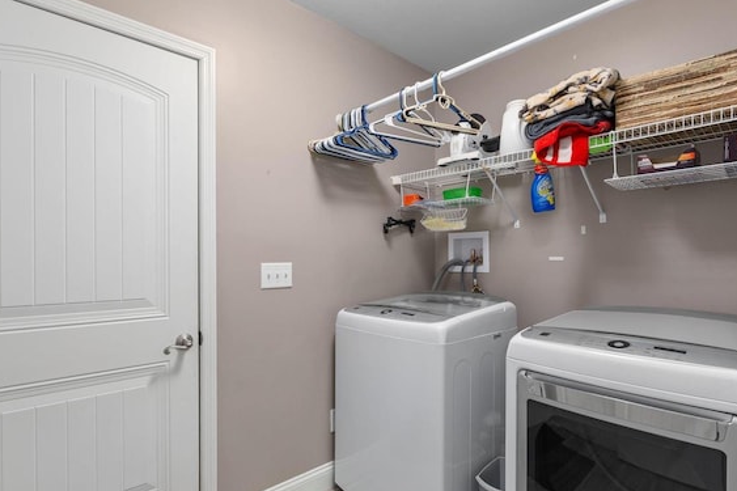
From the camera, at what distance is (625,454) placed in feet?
3.59

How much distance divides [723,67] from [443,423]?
152 centimetres

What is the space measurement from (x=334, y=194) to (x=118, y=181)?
1.00 m

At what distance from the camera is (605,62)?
1.94 m

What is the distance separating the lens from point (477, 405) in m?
1.65

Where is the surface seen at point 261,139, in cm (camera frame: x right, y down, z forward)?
(-50, -49, 183)

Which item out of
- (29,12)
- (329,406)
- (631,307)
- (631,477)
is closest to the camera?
(631,477)

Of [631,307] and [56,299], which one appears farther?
[631,307]

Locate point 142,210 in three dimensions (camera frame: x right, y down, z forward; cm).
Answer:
(-86, -13, 148)

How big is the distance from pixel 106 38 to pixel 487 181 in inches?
75.5

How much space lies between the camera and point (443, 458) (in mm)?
1505

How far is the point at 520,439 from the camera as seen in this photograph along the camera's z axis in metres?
1.29

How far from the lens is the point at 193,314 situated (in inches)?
62.9

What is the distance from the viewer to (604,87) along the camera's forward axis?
149 centimetres

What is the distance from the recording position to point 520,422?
1.29 m

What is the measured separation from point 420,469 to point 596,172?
5.20 ft

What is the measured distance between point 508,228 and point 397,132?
2.88 ft

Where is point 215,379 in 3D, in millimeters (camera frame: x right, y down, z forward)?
(-649, 565, 1634)

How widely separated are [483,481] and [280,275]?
126 cm

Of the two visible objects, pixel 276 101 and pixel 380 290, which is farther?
pixel 380 290

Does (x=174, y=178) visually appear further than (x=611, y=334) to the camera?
Yes

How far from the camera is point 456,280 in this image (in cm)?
253

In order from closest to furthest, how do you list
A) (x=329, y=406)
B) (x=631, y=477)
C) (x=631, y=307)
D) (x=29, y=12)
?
1. (x=631, y=477)
2. (x=29, y=12)
3. (x=631, y=307)
4. (x=329, y=406)
